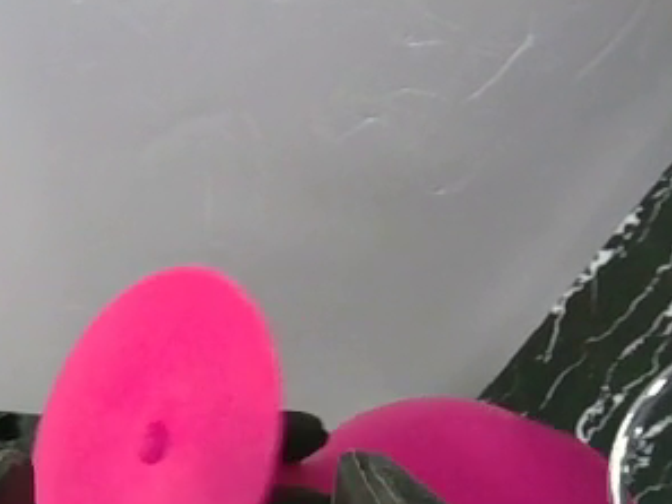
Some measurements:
Tell me if point [277, 401] is nearer to the camera than 0.066 m.
[1] Yes
[2] No

[2]

How far back from the lens is point [286, 120]?
[1] 0.444 m
[2] 0.629 m
[3] 0.313 m
[4] 0.221 m

[2]

Give an estimate of the distance between point [286, 120] and point [320, 342].
[1] 0.354 m
[2] 0.187 m

[2]

What's the distance to point [320, 342] from the camera position?
[1] 0.444 m
[2] 0.719 m
[3] 0.274 m

[2]

what is distance of point [372, 138] to the camera
[1] 0.652 m
[2] 1.354 m

[1]

